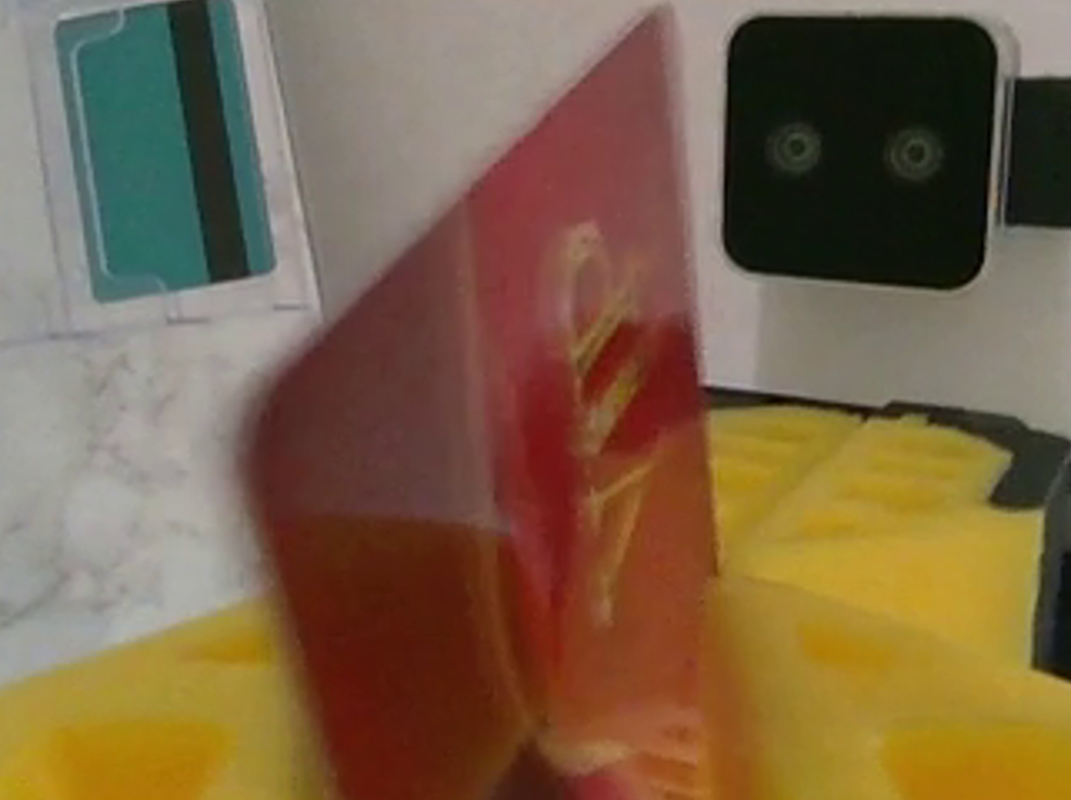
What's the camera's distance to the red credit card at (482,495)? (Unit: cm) Approximately 7.3 centimetres
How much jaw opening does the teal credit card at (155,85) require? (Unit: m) Approximately 0.055 metres
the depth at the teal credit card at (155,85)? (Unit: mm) Approximately 388 millimetres
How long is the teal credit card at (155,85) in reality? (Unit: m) Approximately 0.085 metres
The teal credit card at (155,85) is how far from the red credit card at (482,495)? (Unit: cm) Approximately 33.9 centimetres
